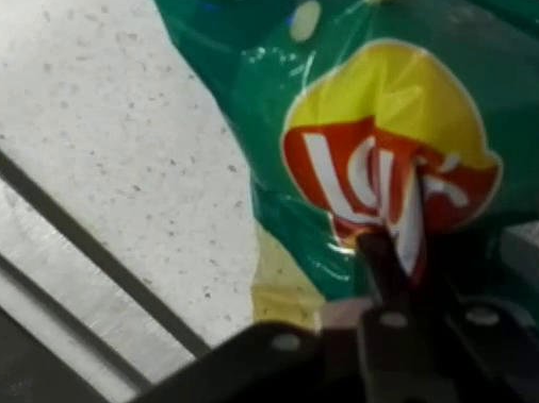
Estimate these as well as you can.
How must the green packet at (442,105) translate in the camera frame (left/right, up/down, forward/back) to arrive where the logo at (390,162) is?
left: 9 mm / down: 10 mm / forward: 3 mm
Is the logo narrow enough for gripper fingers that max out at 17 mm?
no
